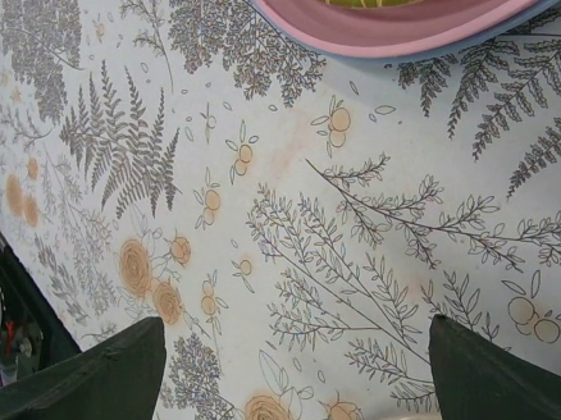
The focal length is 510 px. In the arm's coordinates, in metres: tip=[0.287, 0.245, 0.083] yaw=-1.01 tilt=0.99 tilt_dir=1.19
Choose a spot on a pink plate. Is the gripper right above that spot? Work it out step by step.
Pink plate: at (456, 14)
Where the gripper would land: (414, 294)
Offset right in the picture ≈ 0.031 m
Offset up in the picture ≈ 0.089 m
Picture right, in the arm's axes = (cos(yaw), sin(yaw)) = (cos(-1.01), sin(-1.01)) = (0.532, -0.847)
Picture up, in the arm's axes = (-sin(yaw), cos(yaw)) = (0.847, 0.532)
Move = offset right × picture right + offset up × picture up = 0.031 × (0.532, -0.847) + 0.089 × (0.847, 0.532) = (0.092, 0.021) m
Target = tip + move = (0.287, 0.245) + (0.092, 0.021) = (0.379, 0.266) m
Length of the move = √(0.092² + 0.021²) = 0.094 m
Lined up (within 0.02 m)? 0.094 ≥ 0.02, so no
